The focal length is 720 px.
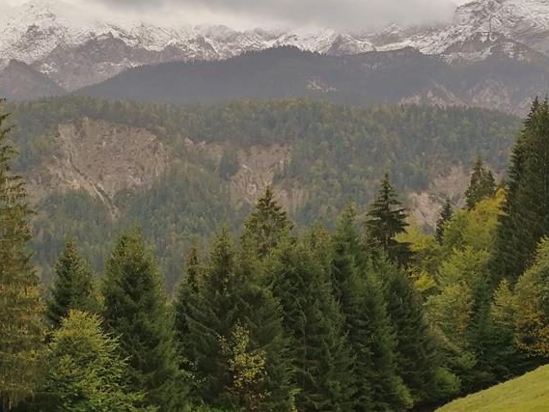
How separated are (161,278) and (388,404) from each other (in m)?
26.8

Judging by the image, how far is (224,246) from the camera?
62.2 m

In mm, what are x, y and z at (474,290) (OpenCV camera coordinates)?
(21198, 9358, 82792)

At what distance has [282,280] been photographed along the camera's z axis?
218 feet

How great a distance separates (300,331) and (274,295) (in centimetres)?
394

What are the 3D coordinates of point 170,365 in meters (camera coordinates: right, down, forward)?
(-7.58, 11.63, 51.63)

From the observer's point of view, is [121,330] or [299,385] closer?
[121,330]

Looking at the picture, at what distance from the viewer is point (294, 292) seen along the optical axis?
219ft

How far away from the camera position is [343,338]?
67.0 metres

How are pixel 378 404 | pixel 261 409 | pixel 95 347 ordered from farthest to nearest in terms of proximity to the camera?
pixel 378 404 → pixel 261 409 → pixel 95 347

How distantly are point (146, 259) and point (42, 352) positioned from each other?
15.1 m

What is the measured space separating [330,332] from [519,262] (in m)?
26.0

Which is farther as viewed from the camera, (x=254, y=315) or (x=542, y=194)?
(x=542, y=194)

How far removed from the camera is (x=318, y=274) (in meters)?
67.4

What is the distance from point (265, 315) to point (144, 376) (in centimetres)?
1432

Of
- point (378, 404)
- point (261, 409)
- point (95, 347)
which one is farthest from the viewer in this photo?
point (378, 404)

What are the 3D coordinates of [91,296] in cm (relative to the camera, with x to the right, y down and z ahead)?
(-1346, 669, 5149)

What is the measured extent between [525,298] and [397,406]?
1551cm

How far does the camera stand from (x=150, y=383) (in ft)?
167

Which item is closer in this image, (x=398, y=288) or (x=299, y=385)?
(x=299, y=385)

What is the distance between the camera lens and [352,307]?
7087 cm

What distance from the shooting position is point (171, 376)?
51.8 metres

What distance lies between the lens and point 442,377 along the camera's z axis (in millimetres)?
74726
